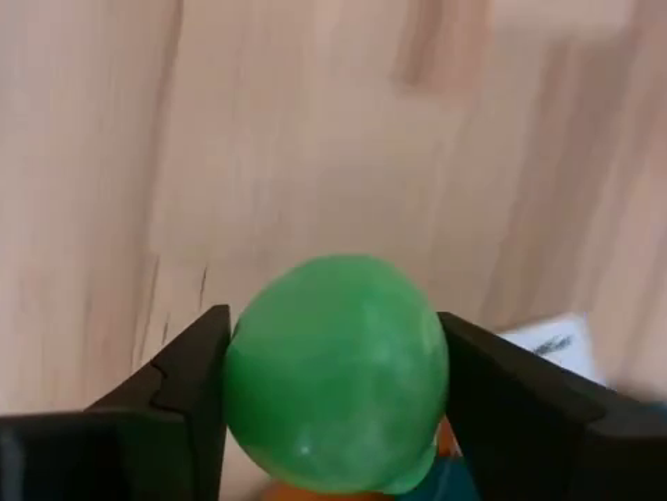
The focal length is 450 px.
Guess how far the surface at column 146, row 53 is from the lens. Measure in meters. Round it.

It's about 0.14 m away.

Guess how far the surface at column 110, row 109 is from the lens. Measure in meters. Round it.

It's about 0.14 m away.

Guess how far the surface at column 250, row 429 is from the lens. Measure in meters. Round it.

It's about 0.08 m away.

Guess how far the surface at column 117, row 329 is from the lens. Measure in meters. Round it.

It's about 0.15 m away.

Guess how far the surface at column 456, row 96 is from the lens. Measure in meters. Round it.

It's about 0.14 m away.

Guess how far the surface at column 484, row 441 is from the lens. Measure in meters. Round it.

It's about 0.09 m away.

